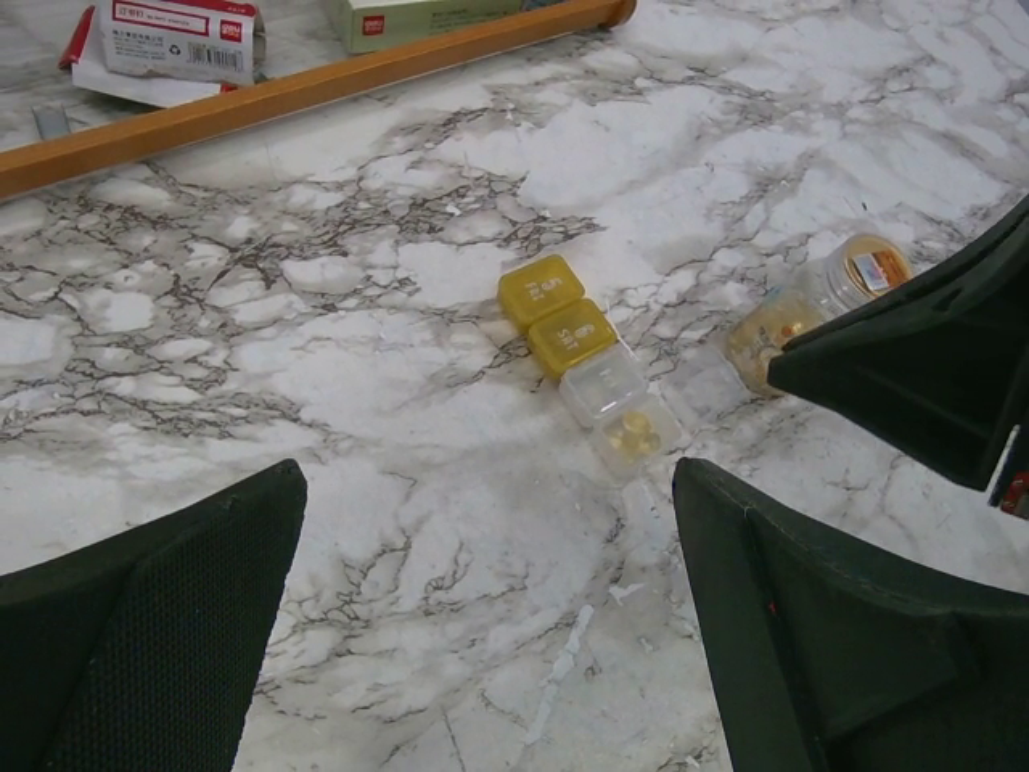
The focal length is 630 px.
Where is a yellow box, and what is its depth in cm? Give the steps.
Position in the image: (573, 333)
Endpoints: (556, 314), (584, 358)
Span in the image = √((584 − 556)² + (358 − 314)²) = 52 px
True span ≈ 2.7 cm
Distance = focal length × true span ÷ span in the image = 630 × 2.7 ÷ 52 = 32.7 cm
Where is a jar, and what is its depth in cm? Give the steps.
Position in the image: (833, 285)
Endpoints: (740, 374), (888, 241)
Span in the image = √((888 − 740)² + (374 − 241)²) = 199 px
True span ≈ 9.8 cm
Distance = focal length × true span ÷ span in the image = 630 × 9.8 ÷ 199 = 31.0 cm
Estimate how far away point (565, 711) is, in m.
0.27
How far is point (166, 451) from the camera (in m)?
0.27
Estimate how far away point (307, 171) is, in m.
0.34
